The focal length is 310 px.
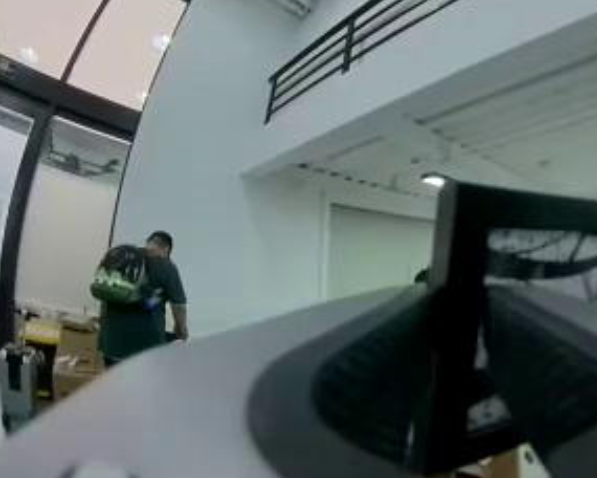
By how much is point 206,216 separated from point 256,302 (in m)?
1.025

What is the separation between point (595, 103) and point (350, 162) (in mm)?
2672

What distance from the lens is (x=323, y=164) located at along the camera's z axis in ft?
12.510

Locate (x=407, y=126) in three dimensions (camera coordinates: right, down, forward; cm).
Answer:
(82.9, -87.9, 234.3)

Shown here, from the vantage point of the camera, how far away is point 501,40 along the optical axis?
1.051 metres

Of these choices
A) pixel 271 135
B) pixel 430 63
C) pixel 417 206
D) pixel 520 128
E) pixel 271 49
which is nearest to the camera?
pixel 430 63

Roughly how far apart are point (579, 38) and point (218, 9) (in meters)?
3.963

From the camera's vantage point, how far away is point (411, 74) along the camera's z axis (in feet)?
5.193

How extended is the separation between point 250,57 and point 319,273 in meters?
2.756

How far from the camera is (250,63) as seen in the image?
12.083ft

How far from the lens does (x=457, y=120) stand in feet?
7.271

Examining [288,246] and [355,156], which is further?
[288,246]

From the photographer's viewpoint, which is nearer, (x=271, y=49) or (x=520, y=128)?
(x=520, y=128)

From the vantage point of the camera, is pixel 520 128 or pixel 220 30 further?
pixel 220 30

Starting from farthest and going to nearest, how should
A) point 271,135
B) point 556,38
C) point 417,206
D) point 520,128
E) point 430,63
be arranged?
point 417,206
point 271,135
point 520,128
point 430,63
point 556,38

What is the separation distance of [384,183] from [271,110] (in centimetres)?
183.1

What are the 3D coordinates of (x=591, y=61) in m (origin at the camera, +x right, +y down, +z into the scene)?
(1.717, -1.004, 1.125)

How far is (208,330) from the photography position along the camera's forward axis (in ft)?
11.438

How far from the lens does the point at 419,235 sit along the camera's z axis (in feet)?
16.826

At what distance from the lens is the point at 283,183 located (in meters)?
3.973

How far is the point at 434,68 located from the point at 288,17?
10.915 ft

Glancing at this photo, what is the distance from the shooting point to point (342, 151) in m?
3.274

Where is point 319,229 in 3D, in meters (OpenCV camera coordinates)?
(0.256, -0.114, 4.208)
